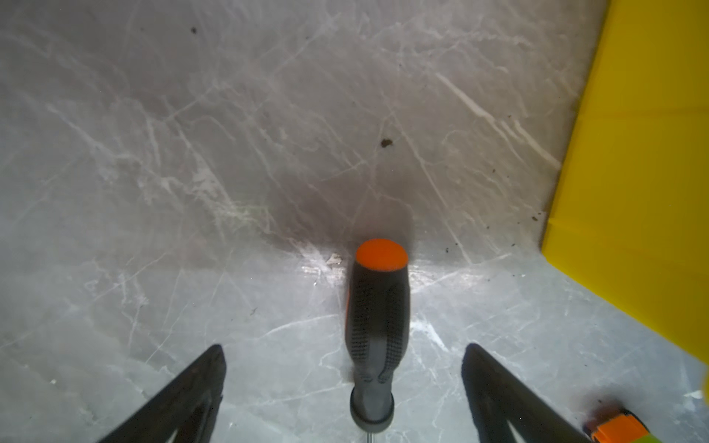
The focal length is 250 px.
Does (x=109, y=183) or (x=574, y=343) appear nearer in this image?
(x=109, y=183)

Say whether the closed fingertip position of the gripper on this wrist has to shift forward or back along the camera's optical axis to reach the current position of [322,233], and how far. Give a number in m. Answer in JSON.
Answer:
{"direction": "forward", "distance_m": 0.031}

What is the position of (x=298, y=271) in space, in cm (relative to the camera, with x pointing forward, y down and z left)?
(13.1, 2.7, 2.7)

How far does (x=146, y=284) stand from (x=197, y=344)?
0.042m

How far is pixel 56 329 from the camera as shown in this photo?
13.6 cm

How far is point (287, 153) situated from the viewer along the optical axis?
0.115m

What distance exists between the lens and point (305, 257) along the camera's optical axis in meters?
0.129

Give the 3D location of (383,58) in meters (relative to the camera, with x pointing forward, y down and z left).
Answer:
(0.105, -0.063, -0.014)

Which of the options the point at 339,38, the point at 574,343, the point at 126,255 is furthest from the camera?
the point at 574,343

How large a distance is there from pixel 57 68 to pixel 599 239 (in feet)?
0.755

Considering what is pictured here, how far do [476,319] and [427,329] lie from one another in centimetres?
2.8

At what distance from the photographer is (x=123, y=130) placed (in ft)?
0.362

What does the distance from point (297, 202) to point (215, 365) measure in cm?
6.8

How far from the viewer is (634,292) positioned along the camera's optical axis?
0.085 meters

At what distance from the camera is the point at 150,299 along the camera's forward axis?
0.436 feet

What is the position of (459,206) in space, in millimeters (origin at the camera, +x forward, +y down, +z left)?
(123, -5, -54)

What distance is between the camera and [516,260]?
0.131 m

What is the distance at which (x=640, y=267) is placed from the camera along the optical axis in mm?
83

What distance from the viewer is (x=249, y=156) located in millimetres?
115

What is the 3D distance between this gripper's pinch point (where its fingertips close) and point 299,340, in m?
0.058

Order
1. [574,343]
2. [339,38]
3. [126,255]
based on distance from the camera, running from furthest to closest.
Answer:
[574,343]
[126,255]
[339,38]

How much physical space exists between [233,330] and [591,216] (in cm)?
17.9

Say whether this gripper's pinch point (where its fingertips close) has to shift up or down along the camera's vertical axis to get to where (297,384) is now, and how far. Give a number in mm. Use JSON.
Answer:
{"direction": "down", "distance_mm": 44}

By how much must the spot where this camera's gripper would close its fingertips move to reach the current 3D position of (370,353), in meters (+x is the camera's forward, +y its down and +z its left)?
(0.015, 0.006, -0.009)

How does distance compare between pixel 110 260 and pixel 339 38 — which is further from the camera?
pixel 110 260

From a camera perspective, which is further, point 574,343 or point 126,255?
point 574,343

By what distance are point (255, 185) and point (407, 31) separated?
9.1 cm
